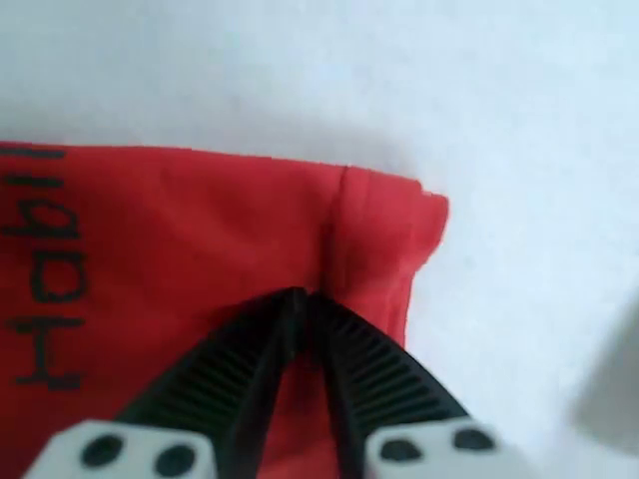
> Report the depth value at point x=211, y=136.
Around 0.115m
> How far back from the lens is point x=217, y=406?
Around 0.087m
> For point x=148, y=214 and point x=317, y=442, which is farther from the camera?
Point x=317, y=442
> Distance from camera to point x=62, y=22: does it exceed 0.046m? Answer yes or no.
Yes
